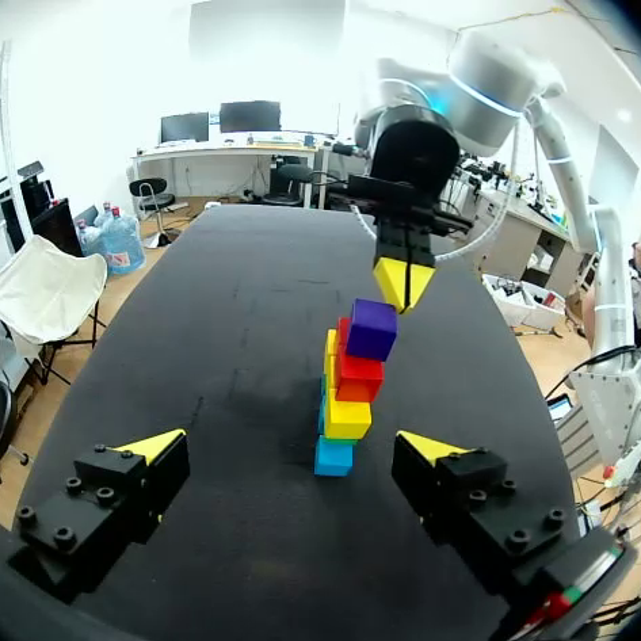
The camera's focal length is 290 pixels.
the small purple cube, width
Around 0.032 m across.
